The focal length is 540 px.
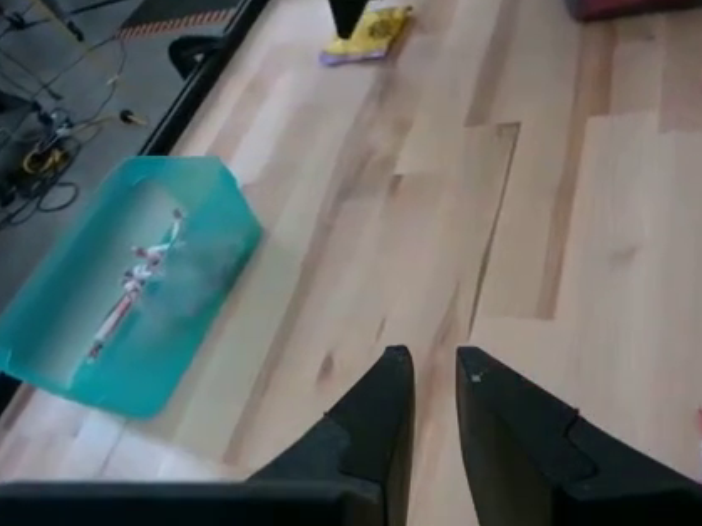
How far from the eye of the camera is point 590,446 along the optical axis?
64 mm

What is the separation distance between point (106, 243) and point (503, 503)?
17.22 inches

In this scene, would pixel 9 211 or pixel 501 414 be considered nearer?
pixel 501 414

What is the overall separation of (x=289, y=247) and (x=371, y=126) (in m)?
0.125

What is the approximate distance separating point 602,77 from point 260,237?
27.3 cm

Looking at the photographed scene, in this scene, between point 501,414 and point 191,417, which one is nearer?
point 501,414

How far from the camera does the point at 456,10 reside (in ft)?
1.616

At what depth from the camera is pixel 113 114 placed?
9.630 feet

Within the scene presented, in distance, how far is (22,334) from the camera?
1.320 ft

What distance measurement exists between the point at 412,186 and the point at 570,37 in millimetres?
171

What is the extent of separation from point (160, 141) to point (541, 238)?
406mm

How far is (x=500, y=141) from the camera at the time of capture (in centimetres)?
37.4

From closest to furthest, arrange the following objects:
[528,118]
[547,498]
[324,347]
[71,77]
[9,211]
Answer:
[547,498] < [324,347] < [528,118] < [9,211] < [71,77]

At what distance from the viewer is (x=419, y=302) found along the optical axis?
1.068 feet

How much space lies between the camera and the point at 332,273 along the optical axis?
37.1cm

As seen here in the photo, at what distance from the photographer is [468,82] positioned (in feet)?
1.396

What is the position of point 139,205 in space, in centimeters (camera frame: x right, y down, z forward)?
(-17.6, -4.8, 46.5)

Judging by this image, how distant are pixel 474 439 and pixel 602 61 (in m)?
0.371

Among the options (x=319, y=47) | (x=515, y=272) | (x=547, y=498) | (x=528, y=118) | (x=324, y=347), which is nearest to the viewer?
(x=547, y=498)

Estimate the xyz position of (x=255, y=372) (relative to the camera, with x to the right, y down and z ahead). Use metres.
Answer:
(-0.061, 0.070, 0.350)

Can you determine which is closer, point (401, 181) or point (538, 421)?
point (538, 421)

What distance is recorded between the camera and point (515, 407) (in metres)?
0.075

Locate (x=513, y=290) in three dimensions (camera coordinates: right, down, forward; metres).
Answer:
(0.092, 0.016, 0.302)
